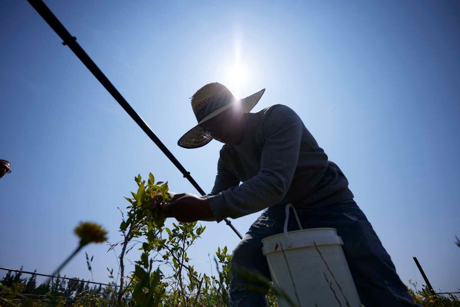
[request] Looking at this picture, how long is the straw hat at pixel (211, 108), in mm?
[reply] 423 millimetres
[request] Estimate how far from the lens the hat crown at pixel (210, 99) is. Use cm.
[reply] 117.9 centimetres
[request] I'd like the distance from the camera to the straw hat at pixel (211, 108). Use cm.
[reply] 116.1 centimetres
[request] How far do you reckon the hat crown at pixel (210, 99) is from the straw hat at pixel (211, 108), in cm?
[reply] 4.3 centimetres
